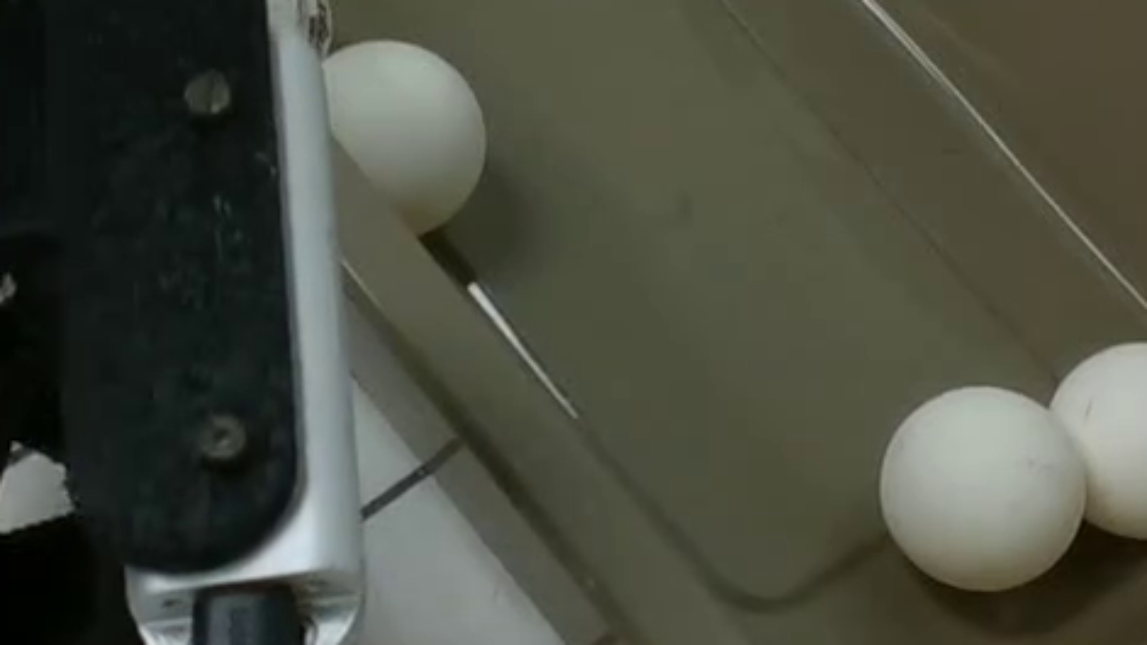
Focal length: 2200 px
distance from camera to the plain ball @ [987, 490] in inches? 16.5 in.
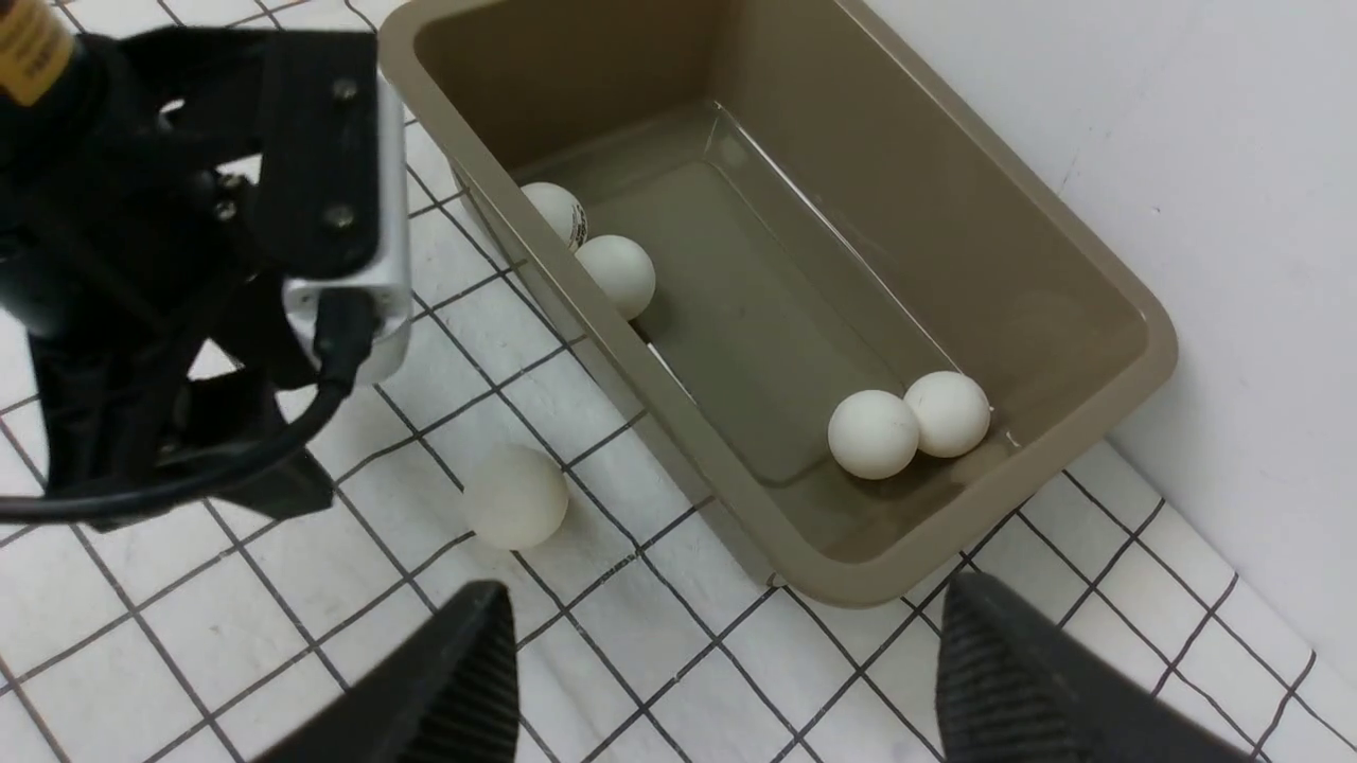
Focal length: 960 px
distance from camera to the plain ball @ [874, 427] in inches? 16.3 in.
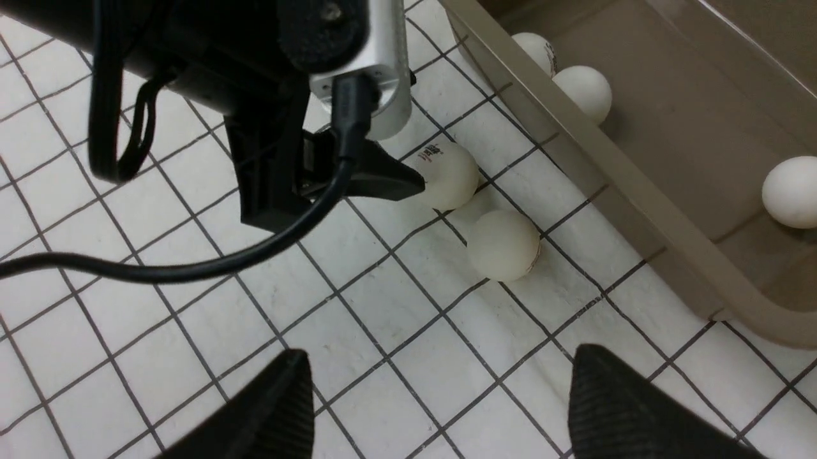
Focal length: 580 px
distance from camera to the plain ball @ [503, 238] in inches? 12.1 in.
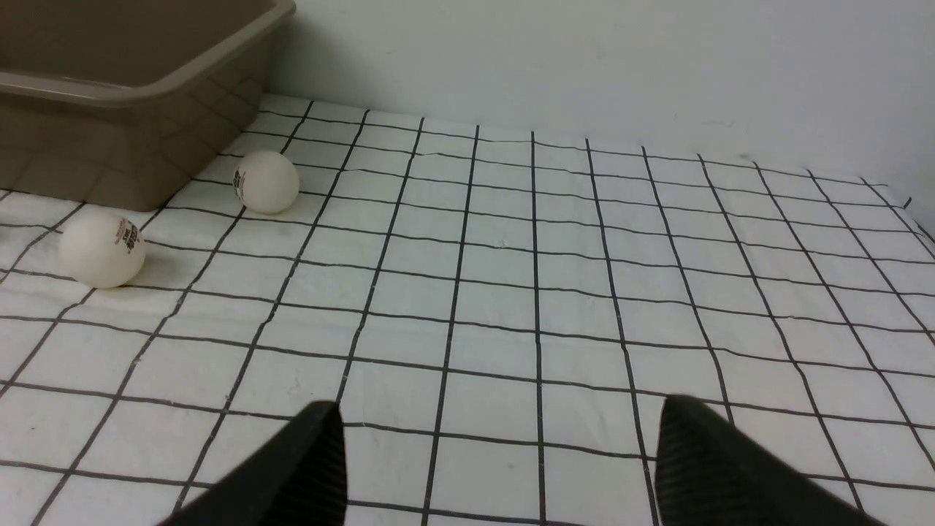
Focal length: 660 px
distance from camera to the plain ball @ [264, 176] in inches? 16.1 in.
